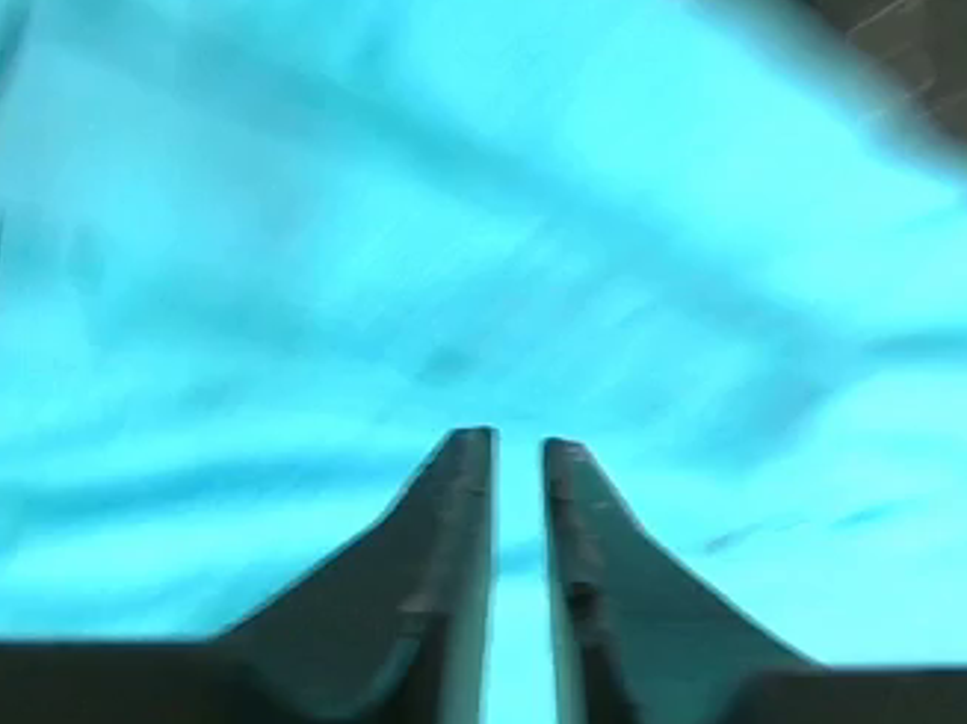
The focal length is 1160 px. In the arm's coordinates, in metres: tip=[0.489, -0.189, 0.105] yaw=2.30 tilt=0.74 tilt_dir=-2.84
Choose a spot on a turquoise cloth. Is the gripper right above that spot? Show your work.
Turquoise cloth: pixel (202, 146)
Spot straight below the gripper: (361, 327)
Offset right in the picture ≈ -0.030 m
Offset up in the picture ≈ 0.037 m
Picture right, in the arm's axes = (cos(yaw), sin(yaw)) = (cos(2.30), sin(2.30)) = (-0.666, 0.746)
Picture up, in the arm's axes = (-sin(yaw), cos(yaw)) = (-0.746, -0.666)
Move = offset right × picture right + offset up × picture up = -0.030 × (-0.666, 0.746) + 0.037 × (-0.746, -0.666) = (-0.008, -0.047) m
Goal = tip + move = (0.489, -0.189) + (-0.008, -0.047) = (0.481, -0.236) m
Distance to move = √((-0.008)² + (-0.047)²) = 0.048 m
Lined up (within 0.02 m)? 0.048 ≥ 0.02, so no
